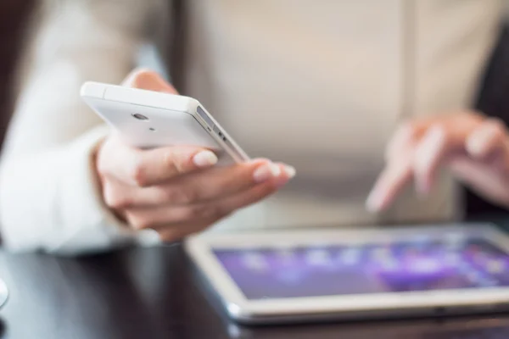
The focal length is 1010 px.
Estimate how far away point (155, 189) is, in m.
0.67
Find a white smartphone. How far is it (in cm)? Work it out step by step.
Position in the image: (160, 120)
Edge pixels: (81, 91), (248, 158)
Span in pixels = √((248 - 81)² + (158 - 91)²) = 180 px
Physical span ≈ 10.8 cm
Depth = focal length · physical span / span in pixels = 1010 · 10.8 / 180 = 60.6 cm
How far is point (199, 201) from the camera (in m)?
0.68
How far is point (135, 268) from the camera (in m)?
0.78
